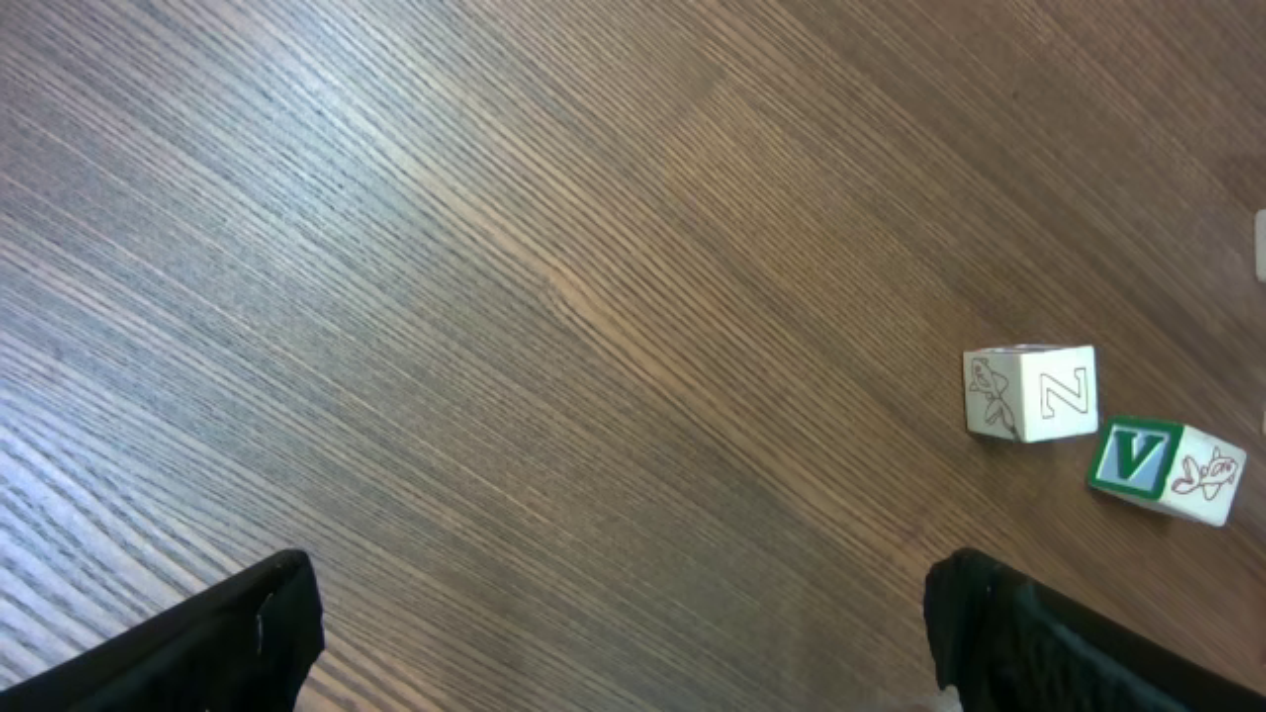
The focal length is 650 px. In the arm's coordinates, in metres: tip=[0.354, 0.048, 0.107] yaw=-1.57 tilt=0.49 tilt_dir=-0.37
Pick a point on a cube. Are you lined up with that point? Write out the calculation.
Cube: pixel (1031, 396)
Spot straight below the gripper: (563, 457)
Gap right in the picture ≈ 0.152 m
Gap up in the picture ≈ 0.021 m
Picture right, in the arm's axes = (cos(yaw), sin(yaw)) = (cos(-1.57), sin(-1.57)) = (0.001, -1.000)
Picture up, in the arm's axes = (-sin(yaw), cos(yaw)) = (1.000, 0.001)
Move = gap right * picture right + gap up * picture up = 0.152 * (0.001, -1.000) + 0.021 * (1.000, 0.001) = (0.021, -0.152) m
New position = tip + move = (0.354, 0.048) + (0.021, -0.152) = (0.375, -0.104) m
Length of the move = sqrt(0.021^2 + (-0.152)^2) = 0.153 m
Lined up (within 0.02 m)? 0.153 >= 0.02, so no
